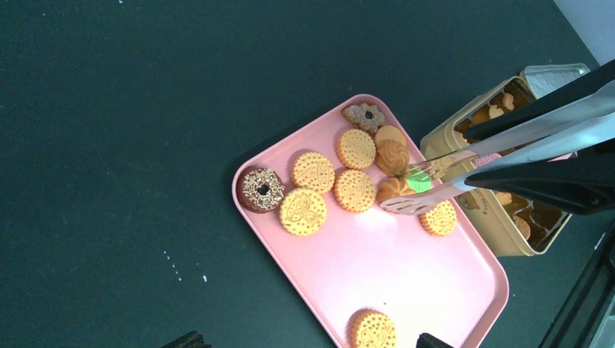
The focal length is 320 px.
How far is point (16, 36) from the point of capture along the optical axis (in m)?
0.28

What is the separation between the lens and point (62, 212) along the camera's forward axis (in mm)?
254

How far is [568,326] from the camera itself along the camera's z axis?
413 mm

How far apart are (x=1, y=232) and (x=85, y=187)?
6.2cm

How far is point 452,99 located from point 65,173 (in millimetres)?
464

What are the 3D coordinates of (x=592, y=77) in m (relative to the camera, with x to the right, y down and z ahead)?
(0.158, -0.055, 0.174)

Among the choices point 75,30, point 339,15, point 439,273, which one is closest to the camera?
point 75,30

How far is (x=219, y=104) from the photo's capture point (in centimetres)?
32.5

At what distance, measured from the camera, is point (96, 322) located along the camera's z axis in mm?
243

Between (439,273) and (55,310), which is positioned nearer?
(55,310)

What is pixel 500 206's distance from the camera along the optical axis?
352 mm

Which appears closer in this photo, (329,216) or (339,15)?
(329,216)

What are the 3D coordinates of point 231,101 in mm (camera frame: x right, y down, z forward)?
(-82, -78, 330)

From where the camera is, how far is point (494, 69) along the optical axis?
50.6 centimetres

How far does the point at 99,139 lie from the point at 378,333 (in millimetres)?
315

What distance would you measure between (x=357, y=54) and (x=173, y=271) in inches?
12.99

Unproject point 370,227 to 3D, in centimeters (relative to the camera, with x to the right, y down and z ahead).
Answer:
(6.6, 5.6, 34.5)

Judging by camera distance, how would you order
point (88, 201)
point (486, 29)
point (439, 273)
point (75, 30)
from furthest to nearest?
point (486, 29), point (439, 273), point (75, 30), point (88, 201)

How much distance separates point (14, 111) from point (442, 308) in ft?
1.48

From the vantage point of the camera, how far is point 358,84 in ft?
1.30

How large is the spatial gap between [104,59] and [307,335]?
1.060 ft

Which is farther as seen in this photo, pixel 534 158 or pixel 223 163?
pixel 223 163

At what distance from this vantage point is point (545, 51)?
57.8cm
